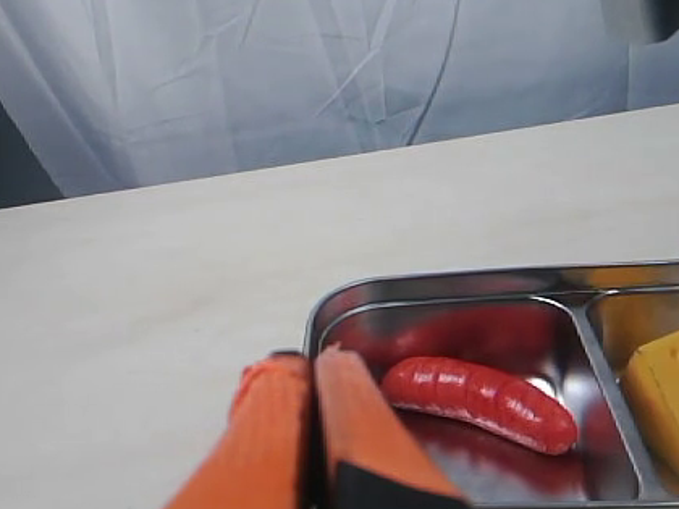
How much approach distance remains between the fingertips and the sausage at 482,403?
8.8 in
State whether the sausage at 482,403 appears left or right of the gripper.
right
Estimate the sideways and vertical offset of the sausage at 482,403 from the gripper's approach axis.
3.3 in right, 6.1 in down
